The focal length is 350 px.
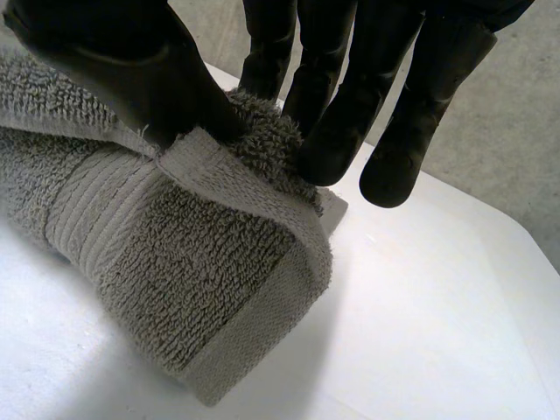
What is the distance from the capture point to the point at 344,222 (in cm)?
32.7

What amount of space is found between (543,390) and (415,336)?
0.10 metres

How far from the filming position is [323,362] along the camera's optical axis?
18.6 centimetres

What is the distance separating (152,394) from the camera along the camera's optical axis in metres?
0.14

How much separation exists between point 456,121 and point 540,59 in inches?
5.50

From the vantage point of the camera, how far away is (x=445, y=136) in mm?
608

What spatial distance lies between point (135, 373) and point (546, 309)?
1.270 ft

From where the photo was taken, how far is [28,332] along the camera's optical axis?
0.456 feet

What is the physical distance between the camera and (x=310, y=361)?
0.18 metres

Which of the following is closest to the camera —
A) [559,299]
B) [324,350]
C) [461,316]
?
[324,350]

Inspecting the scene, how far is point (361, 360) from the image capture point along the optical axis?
0.20 meters

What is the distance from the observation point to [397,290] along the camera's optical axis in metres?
0.27

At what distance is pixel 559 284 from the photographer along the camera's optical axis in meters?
0.42

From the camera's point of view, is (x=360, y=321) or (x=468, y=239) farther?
(x=468, y=239)

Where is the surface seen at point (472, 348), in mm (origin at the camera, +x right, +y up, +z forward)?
(139, -101, 244)

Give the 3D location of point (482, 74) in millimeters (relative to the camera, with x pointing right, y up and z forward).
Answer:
(334, 215, 554)

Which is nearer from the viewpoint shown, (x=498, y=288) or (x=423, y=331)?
(x=423, y=331)

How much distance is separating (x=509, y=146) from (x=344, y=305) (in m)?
0.53

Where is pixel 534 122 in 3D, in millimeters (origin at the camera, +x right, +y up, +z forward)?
(421, 138, 559)

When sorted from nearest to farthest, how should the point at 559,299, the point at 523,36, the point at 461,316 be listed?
1. the point at 461,316
2. the point at 559,299
3. the point at 523,36

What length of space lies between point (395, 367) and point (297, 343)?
2.53 inches

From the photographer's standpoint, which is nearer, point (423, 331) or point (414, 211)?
point (423, 331)

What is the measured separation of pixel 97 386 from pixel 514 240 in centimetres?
56.1
